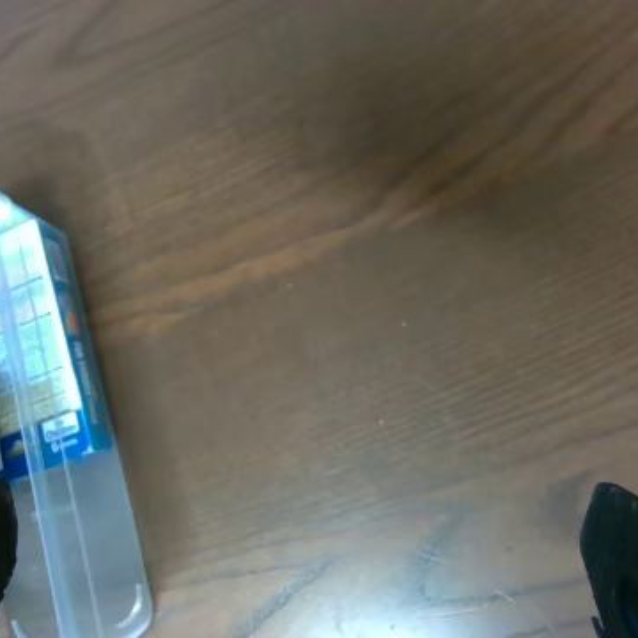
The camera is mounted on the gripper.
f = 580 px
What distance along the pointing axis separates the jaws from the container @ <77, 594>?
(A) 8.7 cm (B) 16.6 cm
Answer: B
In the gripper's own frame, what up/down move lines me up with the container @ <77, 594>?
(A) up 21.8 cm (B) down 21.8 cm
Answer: B
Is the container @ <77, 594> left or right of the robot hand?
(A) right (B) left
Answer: B
